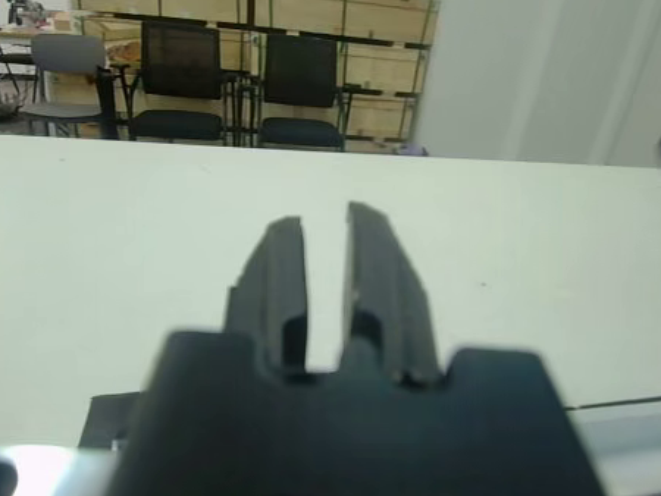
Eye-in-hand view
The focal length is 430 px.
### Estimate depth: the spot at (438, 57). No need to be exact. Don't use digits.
Eight feet.

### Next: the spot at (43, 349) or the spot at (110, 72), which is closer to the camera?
The spot at (43, 349).

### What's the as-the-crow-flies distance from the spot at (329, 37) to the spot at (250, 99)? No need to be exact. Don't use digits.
Two feet.

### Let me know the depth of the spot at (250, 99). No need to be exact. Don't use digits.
Eight feet.

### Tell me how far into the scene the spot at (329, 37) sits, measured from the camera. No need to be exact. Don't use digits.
Eight feet.

